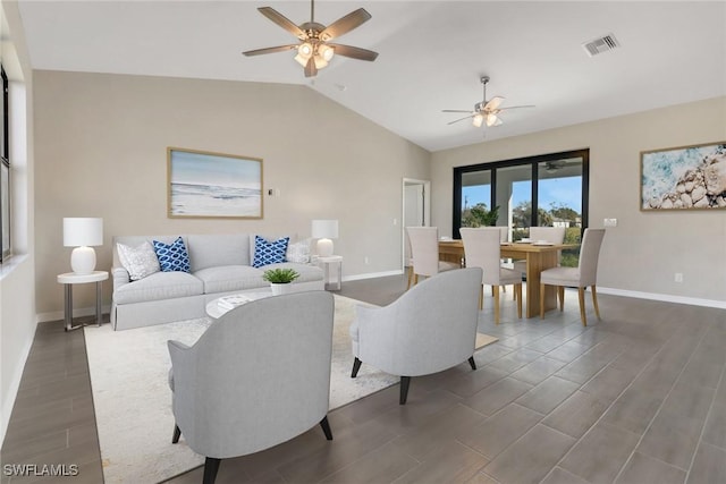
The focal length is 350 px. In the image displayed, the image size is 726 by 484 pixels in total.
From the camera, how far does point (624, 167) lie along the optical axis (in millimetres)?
5172

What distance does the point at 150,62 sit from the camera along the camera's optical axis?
13.6 ft

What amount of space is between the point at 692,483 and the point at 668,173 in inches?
189

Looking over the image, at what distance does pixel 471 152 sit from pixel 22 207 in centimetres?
674

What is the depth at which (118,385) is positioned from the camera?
7.53ft

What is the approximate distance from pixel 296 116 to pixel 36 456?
17.0ft

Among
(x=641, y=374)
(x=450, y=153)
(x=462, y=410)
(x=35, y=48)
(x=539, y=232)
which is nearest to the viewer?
(x=462, y=410)

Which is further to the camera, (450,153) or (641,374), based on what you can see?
(450,153)

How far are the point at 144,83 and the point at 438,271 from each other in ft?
14.6

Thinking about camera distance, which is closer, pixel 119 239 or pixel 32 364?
pixel 32 364

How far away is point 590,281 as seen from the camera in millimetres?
3818

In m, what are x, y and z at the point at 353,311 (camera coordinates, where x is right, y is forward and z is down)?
(-0.12, 4.20, 0.83)

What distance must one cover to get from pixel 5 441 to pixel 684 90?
7072 mm

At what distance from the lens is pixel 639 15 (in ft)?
11.0

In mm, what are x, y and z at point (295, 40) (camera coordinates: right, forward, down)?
(-791, 4098, -2365)

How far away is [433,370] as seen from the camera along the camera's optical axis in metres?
2.21

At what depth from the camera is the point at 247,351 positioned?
4.37 feet

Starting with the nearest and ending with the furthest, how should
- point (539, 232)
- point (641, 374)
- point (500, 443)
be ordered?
point (500, 443) < point (641, 374) < point (539, 232)

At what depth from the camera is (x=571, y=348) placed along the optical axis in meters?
2.98

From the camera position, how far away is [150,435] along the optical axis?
1758 mm

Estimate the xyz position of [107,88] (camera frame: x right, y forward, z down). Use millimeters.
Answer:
(-3067, 4195, -1836)

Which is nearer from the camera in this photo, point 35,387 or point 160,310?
point 35,387

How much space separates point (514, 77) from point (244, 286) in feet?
14.3
